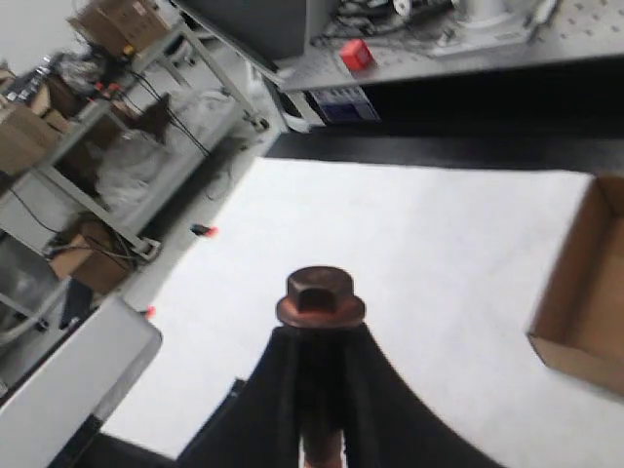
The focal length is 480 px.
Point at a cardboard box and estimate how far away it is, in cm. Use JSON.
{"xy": [98, 270], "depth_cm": 229.9}
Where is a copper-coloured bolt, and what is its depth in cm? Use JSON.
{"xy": [319, 301], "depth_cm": 10.1}
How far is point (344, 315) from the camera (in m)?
0.10
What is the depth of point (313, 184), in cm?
69.5
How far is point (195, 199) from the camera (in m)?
2.53
